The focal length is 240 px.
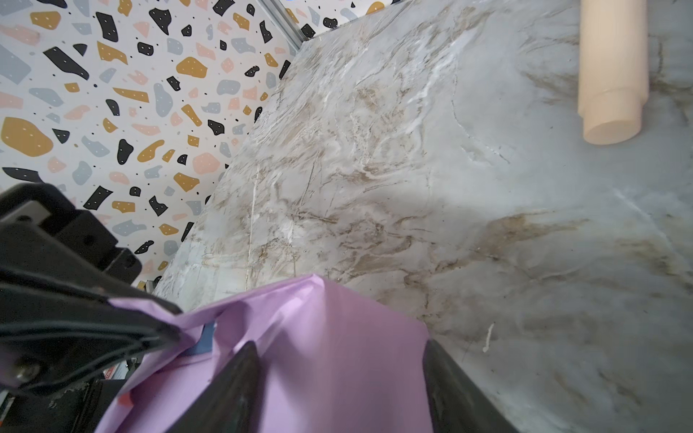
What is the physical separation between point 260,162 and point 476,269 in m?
0.438

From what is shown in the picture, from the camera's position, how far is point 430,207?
225 millimetres

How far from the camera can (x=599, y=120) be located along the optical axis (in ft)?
0.504

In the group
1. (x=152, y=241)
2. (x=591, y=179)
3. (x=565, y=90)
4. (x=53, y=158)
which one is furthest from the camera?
(x=152, y=241)

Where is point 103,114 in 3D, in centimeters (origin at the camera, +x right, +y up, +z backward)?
(-49.1, 19.3, -50.1)

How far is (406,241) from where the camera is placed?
226 millimetres

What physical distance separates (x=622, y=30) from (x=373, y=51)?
31.5 cm

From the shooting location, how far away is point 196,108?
596 millimetres

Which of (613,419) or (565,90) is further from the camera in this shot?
(565,90)

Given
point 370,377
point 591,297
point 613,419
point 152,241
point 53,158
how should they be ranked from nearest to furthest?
point 370,377 < point 613,419 < point 591,297 < point 53,158 < point 152,241

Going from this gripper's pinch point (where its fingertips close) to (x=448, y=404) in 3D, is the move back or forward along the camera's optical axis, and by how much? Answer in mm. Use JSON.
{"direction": "back", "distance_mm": 21}

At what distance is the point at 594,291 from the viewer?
140 millimetres

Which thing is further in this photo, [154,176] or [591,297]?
[154,176]

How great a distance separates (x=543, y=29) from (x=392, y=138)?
0.165m

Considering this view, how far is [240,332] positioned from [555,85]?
11.24 inches

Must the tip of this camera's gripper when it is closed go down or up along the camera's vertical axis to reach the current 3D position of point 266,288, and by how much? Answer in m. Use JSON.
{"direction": "up", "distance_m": 0.020}

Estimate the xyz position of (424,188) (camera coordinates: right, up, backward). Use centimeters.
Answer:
(8.2, 2.4, -23.8)

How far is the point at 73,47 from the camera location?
45.6 centimetres

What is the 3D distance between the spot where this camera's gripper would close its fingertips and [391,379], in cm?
2.7

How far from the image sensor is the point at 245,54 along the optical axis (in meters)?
0.633

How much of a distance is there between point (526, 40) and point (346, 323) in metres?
0.304

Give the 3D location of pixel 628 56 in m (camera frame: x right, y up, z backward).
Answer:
(0.181, 0.093, -0.153)

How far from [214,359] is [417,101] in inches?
11.98

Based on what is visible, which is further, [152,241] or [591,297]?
[152,241]

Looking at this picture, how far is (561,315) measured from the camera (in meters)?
0.145

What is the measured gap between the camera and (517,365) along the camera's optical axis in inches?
5.79

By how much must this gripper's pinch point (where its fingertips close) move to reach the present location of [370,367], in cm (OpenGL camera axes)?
(1.3, -0.6, -0.1)
